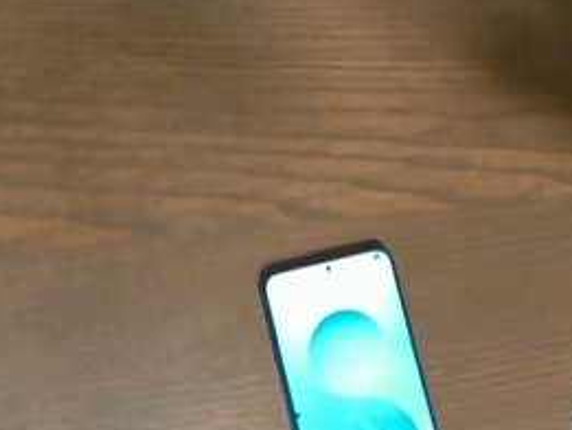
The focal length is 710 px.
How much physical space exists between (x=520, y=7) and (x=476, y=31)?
4.0 cm

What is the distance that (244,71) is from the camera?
39.9 centimetres

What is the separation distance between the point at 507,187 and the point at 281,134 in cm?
14.3

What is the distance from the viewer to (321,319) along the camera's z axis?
1.244 ft

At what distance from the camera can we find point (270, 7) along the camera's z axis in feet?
1.347

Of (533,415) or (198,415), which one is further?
(533,415)

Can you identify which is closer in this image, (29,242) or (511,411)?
(29,242)

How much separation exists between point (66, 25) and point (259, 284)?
0.567 feet

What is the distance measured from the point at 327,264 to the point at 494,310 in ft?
0.350

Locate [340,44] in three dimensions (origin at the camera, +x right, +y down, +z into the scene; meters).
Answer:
(0.032, -0.101, 0.418)

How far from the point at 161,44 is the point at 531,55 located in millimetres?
237

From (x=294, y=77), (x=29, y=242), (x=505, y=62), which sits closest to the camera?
(x=29, y=242)

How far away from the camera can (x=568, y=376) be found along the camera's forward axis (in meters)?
0.422

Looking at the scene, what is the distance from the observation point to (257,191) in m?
0.389

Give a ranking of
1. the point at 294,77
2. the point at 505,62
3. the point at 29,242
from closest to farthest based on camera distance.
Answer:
the point at 29,242
the point at 294,77
the point at 505,62

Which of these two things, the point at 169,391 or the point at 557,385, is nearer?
the point at 169,391

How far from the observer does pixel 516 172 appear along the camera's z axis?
436mm

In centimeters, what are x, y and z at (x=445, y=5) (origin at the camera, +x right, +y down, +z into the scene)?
(10.1, -13.2, 44.4)

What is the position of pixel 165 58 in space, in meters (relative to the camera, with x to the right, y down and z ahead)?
(-0.066, -0.087, 0.388)

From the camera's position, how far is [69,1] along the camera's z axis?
1.240 ft

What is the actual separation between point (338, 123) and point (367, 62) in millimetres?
44

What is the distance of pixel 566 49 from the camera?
18.28 inches

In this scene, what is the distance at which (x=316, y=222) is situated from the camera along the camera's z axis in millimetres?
395
